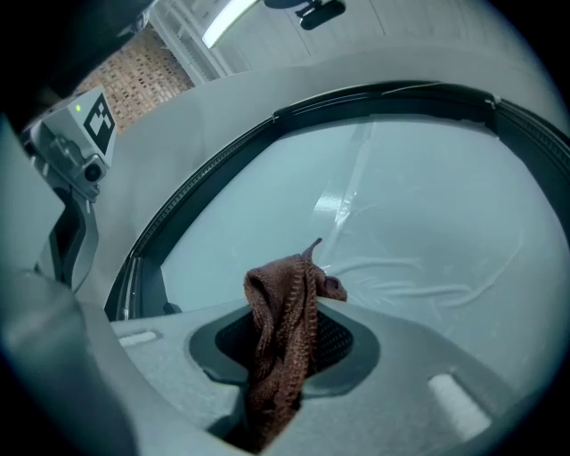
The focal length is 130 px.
So which is further, the point at (321, 259) or the brown cloth at (282, 330)?
=> point at (321, 259)
Based on this photo, what's the distance between the point at (193, 249) and the brown cloth at (282, 330) in m? Number only.
=> 0.281
Order the point at (193, 249) and the point at (289, 164) by distance to the camera: which is closest?
=> point at (193, 249)
Estimate depth: the point at (384, 144). [m] Number only.
=> 0.213
